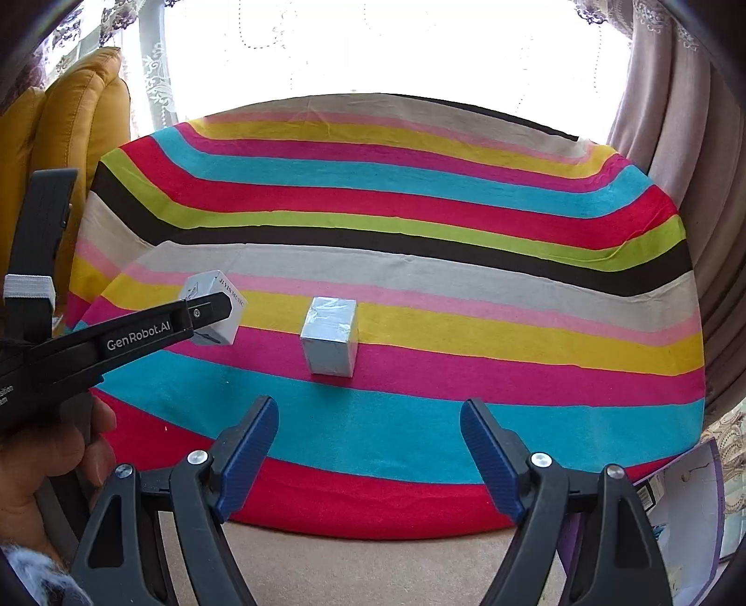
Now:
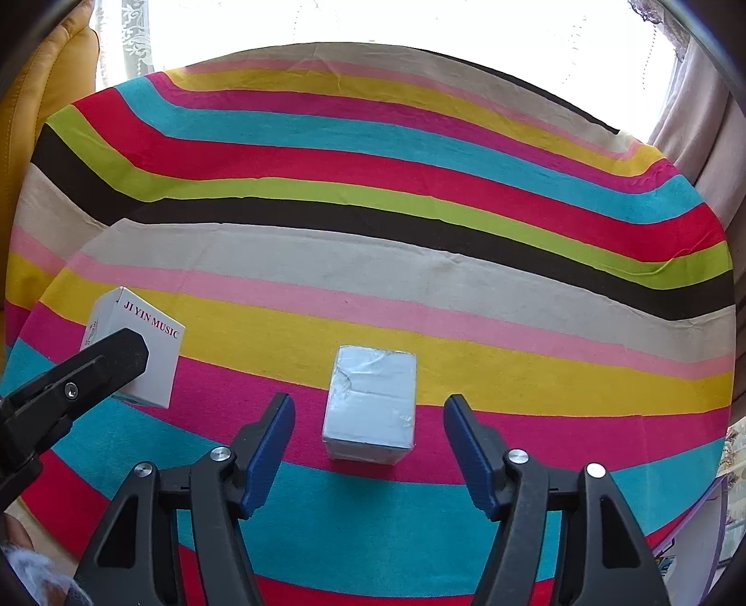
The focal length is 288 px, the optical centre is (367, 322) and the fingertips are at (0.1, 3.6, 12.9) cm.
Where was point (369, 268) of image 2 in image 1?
[344, 266]
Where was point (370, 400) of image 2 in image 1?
[329, 320]
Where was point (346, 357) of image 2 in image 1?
[317, 303]
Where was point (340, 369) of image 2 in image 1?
[312, 307]
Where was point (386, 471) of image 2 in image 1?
[347, 381]
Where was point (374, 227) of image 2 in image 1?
[351, 241]
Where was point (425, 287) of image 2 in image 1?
[382, 276]
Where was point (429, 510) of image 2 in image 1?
[374, 409]
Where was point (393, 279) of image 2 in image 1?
[359, 272]
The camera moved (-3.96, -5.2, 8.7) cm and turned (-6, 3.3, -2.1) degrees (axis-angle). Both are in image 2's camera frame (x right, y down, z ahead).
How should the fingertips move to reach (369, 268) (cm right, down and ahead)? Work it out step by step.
Match in image 1: (344, 266)
Lens distortion: small
With the camera's turn undone = (344, 266) rotated by (6, -3.3, 2.1) degrees = (329, 232)
Shift in x = 329 - 369 = -40 px
Pixels from centre = 329 - 367 = -38 px
Depth = (focal length * move right - pixels from centre * move ahead) / shift = (288 * (-3.96) - (-38) * 8.7) / (-40) = (-1140.48 - (-330.6)) / (-40) = -809.88 / (-40) = 20.2 cm
Right of the camera = (x - centre x) * depth / focal length = (369 - 367) * 20.2 / 288 = 0.1 cm
Down from the camera = (y - centre y) * depth / focal length = (268 - 322) * 20.2 / 288 = -3.8 cm
Offset = (right, down, depth) - fingertips = (0.1, -3.8, 20.2) - (0.1, 3.6, 12.9) = (0.0, -7.4, 7.3) cm
Between the fingers? no
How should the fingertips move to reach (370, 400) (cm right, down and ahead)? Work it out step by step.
Match in image 1: (329, 320)
Lens distortion: small
With the camera's turn undone = (329, 320) rotated by (6, -3.3, 2.1) degrees = (312, 288)
Shift in y = 288 - 400 = -112 px
Pixels from centre = 288 - 322 = -34 px
Depth = (focal length * move down - pixels from centre * move ahead) / shift = (288 * (-5.2) - (-34) * 8.7) / (-112) = (-1497.6 - (-295.8)) / (-112) = -1201.8 / (-112) = 10.7 cm
Right of the camera = (x - centre x) * depth / focal length = (370 - 367) * 10.7 / 288 = 0.1 cm
Down from the camera = (y - centre y) * depth / focal length = (400 - 322) * 10.7 / 288 = 2.9 cm
Offset = (right, down, depth) - fingertips = (0.1, 2.9, 10.7) - (0.1, 3.6, 12.9) = (0.0, -0.7, -2.2) cm
Between the fingers? maybe
